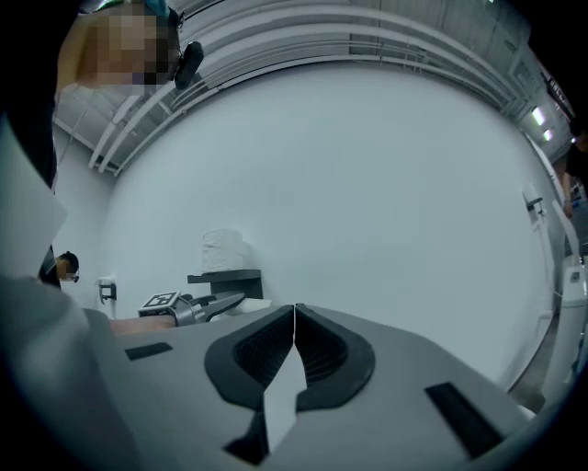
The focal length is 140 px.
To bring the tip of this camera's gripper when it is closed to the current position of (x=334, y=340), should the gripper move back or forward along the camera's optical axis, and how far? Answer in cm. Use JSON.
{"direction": "back", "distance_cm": 4.8}

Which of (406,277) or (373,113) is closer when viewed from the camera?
(406,277)

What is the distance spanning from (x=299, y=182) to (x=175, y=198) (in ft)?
1.85

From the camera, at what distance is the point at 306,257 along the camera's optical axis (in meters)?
0.34

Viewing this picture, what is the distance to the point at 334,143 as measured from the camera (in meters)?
0.42

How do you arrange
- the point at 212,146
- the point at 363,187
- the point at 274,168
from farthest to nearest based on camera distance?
the point at 212,146 > the point at 274,168 > the point at 363,187

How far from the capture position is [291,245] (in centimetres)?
35.6

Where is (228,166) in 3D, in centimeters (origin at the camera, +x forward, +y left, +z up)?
(48.5, 26.1, 26.5)

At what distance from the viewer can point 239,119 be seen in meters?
0.59

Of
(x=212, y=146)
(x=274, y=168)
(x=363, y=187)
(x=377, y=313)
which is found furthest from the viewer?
(x=212, y=146)

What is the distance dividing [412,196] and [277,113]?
0.66m

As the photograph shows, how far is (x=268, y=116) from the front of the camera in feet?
1.78

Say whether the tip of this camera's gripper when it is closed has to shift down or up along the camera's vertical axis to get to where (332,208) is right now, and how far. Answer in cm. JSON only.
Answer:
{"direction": "up", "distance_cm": 12.3}

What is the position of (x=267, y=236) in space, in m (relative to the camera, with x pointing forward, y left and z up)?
(0.374, 0.073, -0.007)

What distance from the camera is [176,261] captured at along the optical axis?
416mm

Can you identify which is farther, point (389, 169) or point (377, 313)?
point (389, 169)

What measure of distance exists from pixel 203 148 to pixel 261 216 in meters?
0.57

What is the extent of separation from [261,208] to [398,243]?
0.39 metres

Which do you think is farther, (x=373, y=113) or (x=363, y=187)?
(x=373, y=113)

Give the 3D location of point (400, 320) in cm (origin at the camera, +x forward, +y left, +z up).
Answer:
(25.9, -25.9, -21.1)

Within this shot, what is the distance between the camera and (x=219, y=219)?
16.65 inches

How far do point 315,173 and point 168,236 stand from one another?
0.62m

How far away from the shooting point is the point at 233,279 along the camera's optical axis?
264 mm

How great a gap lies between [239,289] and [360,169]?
495mm

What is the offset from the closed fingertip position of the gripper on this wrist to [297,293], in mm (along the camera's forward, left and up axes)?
(216, -13, -92)

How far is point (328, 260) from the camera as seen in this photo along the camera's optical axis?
0.33 metres

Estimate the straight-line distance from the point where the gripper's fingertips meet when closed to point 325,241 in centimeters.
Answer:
25.4
